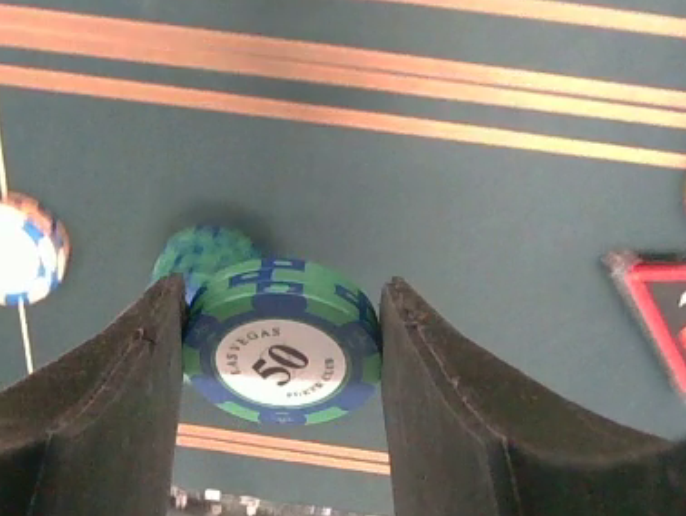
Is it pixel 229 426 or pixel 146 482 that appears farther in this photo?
pixel 229 426

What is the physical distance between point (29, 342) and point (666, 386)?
0.244 m

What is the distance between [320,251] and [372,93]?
6.1 cm

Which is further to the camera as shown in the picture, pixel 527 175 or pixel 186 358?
pixel 527 175

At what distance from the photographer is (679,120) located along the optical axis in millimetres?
213

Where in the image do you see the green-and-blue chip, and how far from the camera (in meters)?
(284,357), 0.141 meters

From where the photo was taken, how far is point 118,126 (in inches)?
8.63

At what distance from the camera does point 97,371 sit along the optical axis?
0.307 feet

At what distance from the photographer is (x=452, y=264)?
246 millimetres

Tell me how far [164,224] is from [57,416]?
0.551 feet

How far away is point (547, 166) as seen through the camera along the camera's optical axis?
8.77 inches

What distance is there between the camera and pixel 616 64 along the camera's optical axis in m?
0.203

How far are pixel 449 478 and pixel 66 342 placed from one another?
0.732 feet

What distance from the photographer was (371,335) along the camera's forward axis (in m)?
0.137

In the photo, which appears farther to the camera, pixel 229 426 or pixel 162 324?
pixel 229 426

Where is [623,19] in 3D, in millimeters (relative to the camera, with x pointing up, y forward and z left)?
(66, 195, -77)

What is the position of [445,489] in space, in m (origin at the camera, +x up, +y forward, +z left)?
(-0.028, 0.091, -0.012)

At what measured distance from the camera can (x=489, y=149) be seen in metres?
0.220
